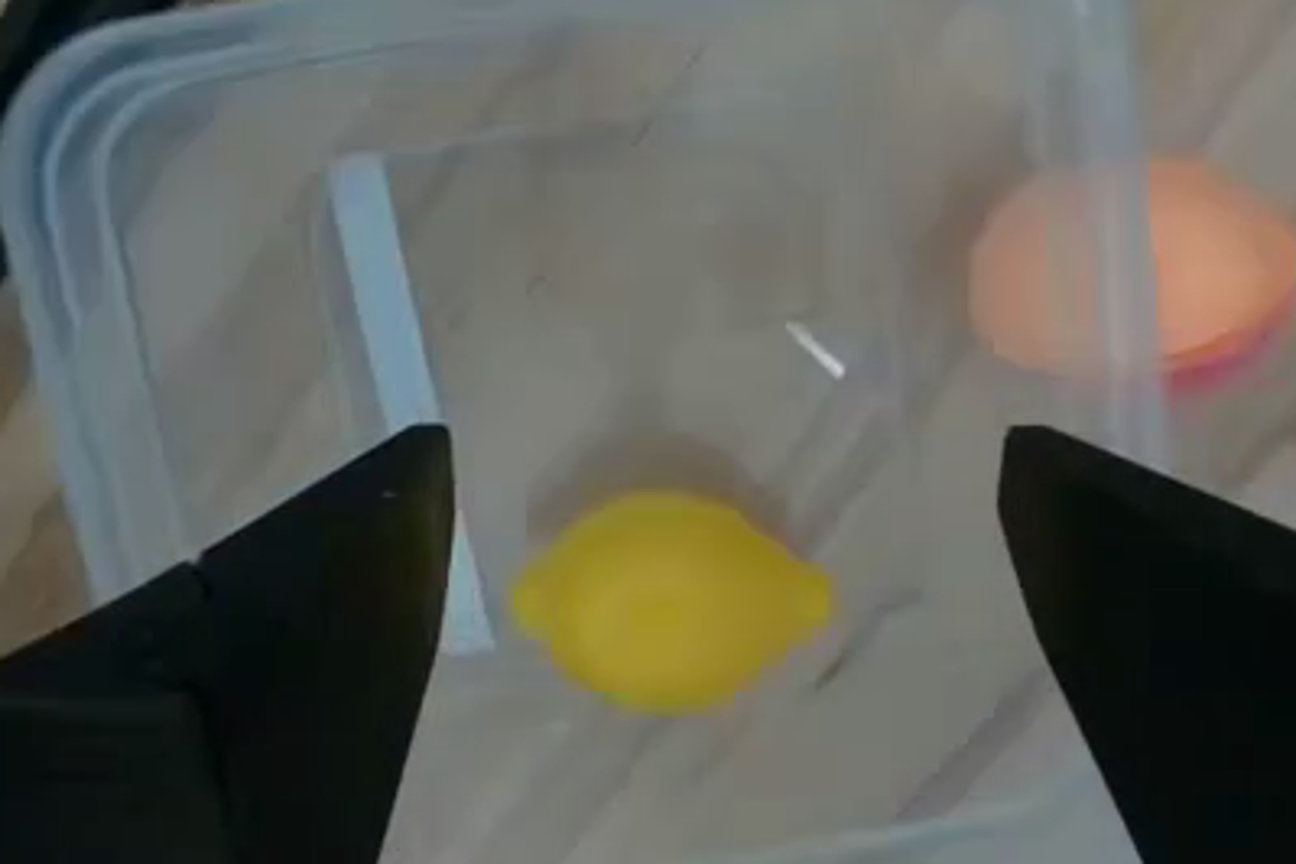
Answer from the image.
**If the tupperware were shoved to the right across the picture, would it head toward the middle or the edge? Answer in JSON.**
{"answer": "the middle"}

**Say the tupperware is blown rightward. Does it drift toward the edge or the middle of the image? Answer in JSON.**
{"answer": "the middle"}

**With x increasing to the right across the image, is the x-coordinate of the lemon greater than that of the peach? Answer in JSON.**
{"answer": "no"}

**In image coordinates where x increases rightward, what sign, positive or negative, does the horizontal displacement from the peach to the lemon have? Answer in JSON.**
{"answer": "negative"}

